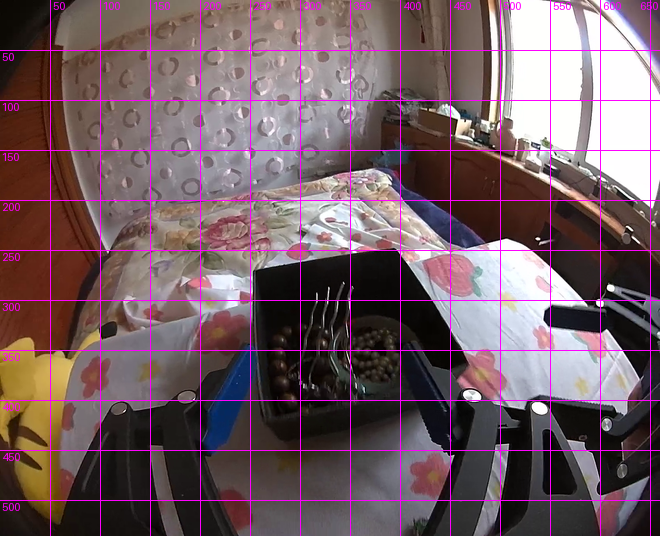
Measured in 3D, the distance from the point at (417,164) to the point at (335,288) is 176.5 cm.
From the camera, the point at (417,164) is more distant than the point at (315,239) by 82.0 cm.
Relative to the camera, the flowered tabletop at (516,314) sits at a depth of 22.8 cm.
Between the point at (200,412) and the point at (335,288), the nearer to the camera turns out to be the point at (200,412).
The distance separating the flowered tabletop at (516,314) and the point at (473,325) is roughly 6.7 cm.
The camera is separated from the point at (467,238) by 82.2 cm.
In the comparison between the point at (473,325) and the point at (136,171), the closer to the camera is the point at (473,325).
